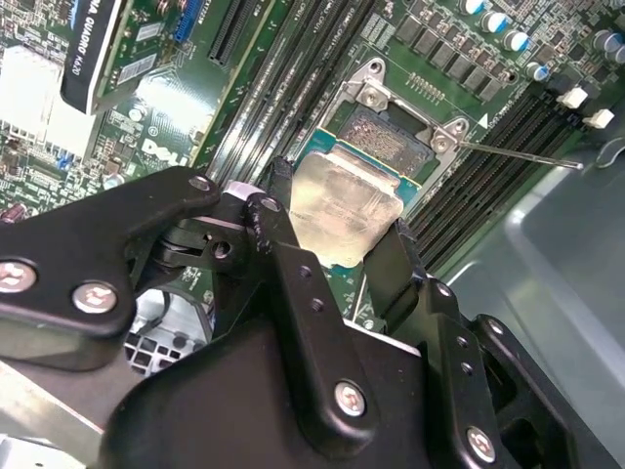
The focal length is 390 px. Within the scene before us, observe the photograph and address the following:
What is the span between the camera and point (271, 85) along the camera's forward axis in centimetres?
19.1

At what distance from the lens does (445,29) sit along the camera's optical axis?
0.587 feet

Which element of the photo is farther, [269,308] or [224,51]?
[224,51]

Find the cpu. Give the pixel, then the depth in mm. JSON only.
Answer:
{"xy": [342, 209], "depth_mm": 144}

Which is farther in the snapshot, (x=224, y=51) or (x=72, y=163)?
(x=72, y=163)

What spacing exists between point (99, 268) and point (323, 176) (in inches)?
3.39

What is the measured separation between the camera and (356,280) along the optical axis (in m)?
0.264

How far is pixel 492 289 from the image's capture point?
8.76 inches

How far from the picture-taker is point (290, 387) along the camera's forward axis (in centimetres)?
6.6

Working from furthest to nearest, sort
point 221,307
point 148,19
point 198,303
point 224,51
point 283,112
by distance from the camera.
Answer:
1. point 198,303
2. point 283,112
3. point 224,51
4. point 148,19
5. point 221,307

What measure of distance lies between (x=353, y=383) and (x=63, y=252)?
53 mm

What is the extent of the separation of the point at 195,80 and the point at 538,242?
0.201 metres

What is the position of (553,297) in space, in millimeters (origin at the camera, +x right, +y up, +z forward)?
(119, -32, 188)

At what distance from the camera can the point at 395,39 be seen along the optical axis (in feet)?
0.597

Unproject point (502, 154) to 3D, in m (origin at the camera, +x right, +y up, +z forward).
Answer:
(0.106, 0.043, 0.213)

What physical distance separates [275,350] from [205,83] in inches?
6.34

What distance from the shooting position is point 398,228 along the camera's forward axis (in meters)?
0.147

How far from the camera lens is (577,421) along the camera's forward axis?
3.49 inches
